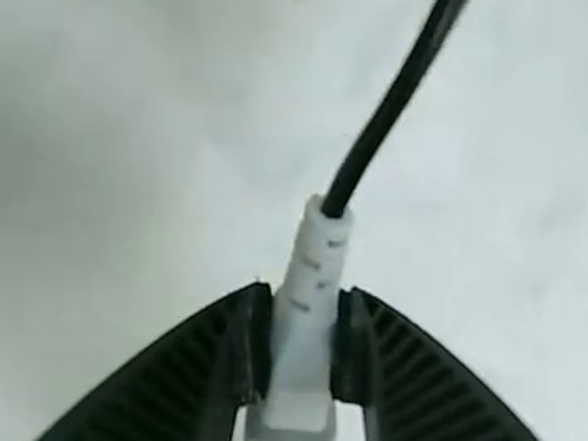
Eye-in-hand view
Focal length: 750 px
Q: Say whether the small white two-prong plug at 298,335 is located less than 20 centimetres from the camera that shot this. True or false?
A: True
Q: Say whether point 530,416 is located less than 33 centimetres from the camera that shot this. True or false?
A: True
Q: Say whether point 189,238 is located less than 7.6 centimetres from the camera that shot this. True or false?
A: False
